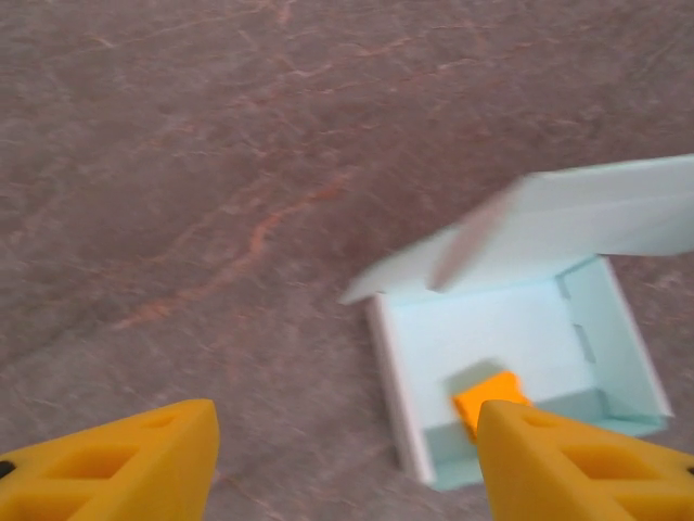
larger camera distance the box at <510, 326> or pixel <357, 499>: The box at <510, 326>
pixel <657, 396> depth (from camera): 10 inches
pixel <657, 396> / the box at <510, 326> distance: 3 inches
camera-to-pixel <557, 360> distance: 11 inches
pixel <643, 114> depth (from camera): 15 inches
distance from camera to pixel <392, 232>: 12 inches
